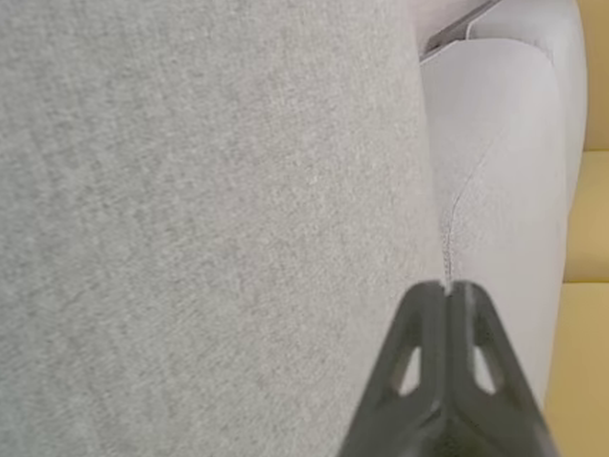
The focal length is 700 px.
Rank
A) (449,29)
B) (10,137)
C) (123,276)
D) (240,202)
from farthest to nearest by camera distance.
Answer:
(449,29) → (240,202) → (123,276) → (10,137)

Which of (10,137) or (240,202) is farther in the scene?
(240,202)

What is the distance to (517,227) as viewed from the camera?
83.0cm

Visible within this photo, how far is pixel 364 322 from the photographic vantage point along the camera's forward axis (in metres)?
0.276

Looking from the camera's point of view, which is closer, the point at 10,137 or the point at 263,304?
the point at 10,137

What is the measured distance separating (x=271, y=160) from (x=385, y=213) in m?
0.103

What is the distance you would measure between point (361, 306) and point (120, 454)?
0.131 metres

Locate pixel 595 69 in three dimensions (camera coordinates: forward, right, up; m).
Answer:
(2.624, 1.146, 0.637)

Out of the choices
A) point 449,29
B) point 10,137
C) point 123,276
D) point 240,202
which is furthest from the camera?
point 449,29

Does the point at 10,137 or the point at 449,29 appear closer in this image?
the point at 10,137

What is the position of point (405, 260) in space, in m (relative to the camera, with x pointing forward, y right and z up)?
(0.327, 0.048, -0.015)

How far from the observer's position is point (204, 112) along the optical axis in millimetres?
187

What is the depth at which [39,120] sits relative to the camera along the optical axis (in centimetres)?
14.3

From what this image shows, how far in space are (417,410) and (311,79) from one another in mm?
180

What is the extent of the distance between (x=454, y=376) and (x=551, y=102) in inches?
52.36

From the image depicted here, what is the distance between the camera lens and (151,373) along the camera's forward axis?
0.168 m

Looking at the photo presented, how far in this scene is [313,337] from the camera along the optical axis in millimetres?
234

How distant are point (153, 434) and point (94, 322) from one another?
0.106 feet

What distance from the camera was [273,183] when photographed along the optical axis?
0.705 feet

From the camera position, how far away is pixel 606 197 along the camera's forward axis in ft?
7.091

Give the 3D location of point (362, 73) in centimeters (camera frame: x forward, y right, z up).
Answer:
(28.7, 2.4, 6.3)

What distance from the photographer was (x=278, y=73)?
22.1 centimetres
